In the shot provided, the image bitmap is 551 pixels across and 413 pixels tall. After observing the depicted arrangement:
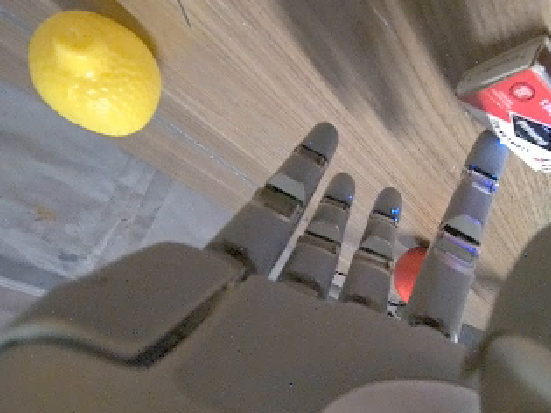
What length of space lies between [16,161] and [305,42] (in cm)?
51.5

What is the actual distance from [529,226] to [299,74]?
17.2 centimetres

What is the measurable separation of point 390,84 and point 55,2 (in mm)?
214

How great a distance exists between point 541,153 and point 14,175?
60.9cm

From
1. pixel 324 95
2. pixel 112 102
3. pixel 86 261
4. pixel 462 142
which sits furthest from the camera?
pixel 86 261

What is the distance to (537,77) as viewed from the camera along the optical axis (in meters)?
0.10

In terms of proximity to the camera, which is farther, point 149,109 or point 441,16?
point 149,109

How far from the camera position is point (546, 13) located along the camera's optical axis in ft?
0.33

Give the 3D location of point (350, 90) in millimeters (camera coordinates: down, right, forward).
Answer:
(-54, 38, 192)

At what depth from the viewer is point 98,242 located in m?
0.65

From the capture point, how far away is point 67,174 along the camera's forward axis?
619mm

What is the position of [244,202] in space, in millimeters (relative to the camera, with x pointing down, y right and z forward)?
(-6, -40, 620)

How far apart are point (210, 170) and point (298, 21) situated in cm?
36.5

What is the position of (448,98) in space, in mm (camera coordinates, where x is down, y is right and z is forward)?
(-44, 75, 157)

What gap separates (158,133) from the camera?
0.46 metres

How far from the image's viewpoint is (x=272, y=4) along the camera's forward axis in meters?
0.17

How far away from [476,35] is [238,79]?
0.502 ft

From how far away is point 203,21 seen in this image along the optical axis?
8.18 inches

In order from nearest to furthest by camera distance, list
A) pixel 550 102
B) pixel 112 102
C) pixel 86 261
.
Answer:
1. pixel 550 102
2. pixel 112 102
3. pixel 86 261

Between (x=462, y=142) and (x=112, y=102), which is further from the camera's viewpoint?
(x=112, y=102)

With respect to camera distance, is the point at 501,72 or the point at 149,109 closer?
the point at 501,72

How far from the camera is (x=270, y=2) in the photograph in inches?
6.55

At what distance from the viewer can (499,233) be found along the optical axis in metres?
0.26
